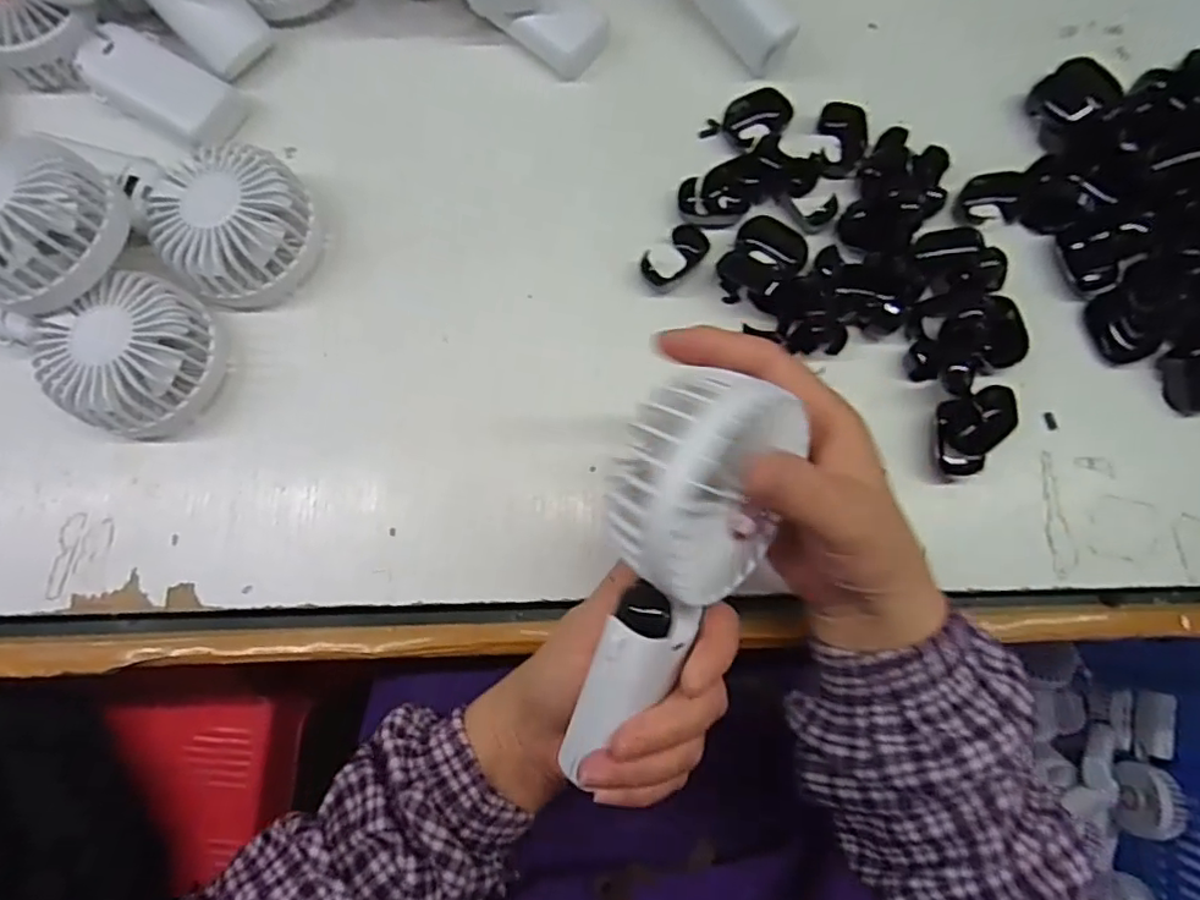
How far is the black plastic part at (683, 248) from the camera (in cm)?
40.2
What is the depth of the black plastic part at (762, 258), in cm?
40.2
